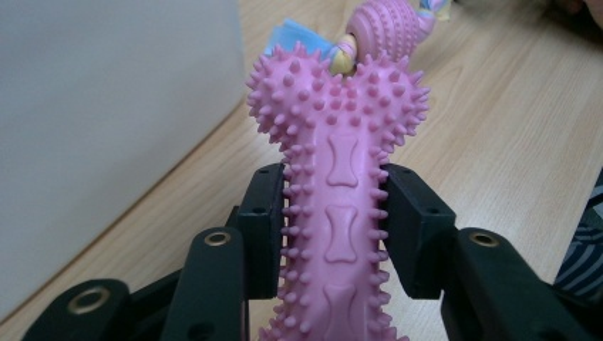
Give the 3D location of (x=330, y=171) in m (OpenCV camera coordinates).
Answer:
(0.009, 0.000, 0.087)

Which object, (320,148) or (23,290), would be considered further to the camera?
(23,290)

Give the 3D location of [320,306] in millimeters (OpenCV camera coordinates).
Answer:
(5, 33, 75)

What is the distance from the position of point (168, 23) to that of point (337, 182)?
105 millimetres

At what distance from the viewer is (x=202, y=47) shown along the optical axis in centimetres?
15.8

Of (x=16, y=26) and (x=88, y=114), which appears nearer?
(x=16, y=26)

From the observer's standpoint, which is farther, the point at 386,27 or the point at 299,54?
the point at 386,27

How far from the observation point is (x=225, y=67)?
0.617 ft

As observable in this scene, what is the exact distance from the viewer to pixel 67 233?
0.536 ft

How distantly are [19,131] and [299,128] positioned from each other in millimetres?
100

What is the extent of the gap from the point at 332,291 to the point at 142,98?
0.414 ft

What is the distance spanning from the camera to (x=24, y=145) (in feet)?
0.369

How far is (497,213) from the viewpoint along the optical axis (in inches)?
8.68

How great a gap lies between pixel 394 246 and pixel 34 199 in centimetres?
14.8

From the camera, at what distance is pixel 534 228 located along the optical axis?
21.8 centimetres

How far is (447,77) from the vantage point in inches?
10.65

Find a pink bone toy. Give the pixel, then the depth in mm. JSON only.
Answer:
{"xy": [342, 185], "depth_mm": 86}

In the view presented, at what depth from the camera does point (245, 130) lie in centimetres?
23.5
